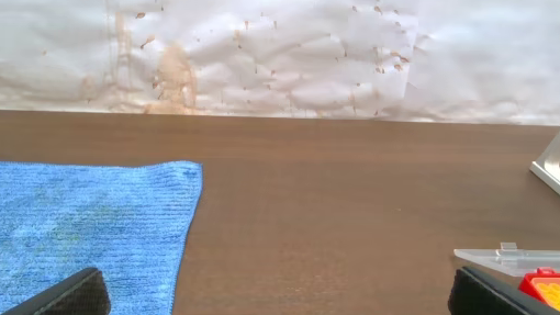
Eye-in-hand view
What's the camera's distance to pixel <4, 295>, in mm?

Approximately 278mm.

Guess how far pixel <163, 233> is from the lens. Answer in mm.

Approximately 354mm.

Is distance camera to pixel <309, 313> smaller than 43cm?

Yes.

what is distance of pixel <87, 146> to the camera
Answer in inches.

Approximately 19.8in.

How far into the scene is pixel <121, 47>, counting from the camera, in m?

Approximately 0.570m.

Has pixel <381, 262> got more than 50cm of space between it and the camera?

No.

